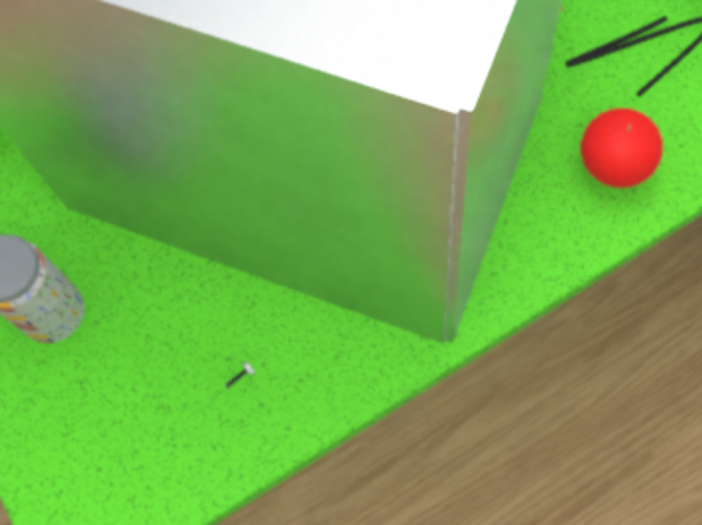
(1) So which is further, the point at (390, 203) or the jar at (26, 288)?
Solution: jar at (26, 288)
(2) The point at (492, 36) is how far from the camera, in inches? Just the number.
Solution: 22.0
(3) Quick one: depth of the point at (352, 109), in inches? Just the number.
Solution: 23.2
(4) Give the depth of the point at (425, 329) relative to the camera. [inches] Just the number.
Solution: 37.6
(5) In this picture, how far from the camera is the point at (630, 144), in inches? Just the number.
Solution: 37.7
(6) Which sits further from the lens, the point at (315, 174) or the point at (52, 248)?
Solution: point at (52, 248)
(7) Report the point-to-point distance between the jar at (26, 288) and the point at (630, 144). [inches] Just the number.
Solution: 22.1
